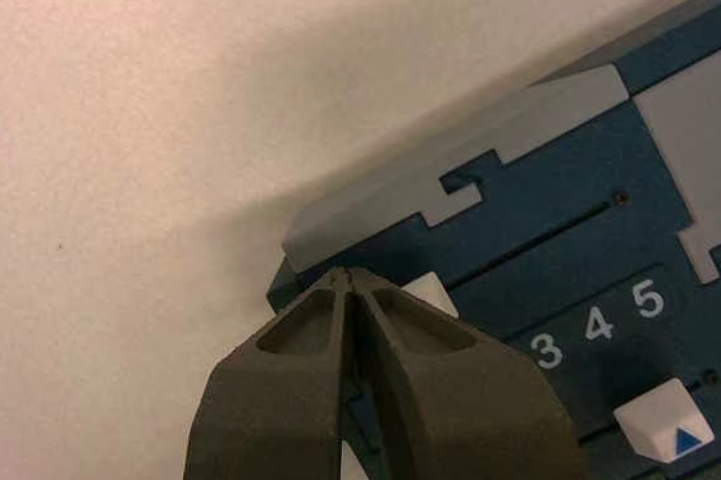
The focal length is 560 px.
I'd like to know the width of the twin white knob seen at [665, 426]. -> 1.9 centimeters
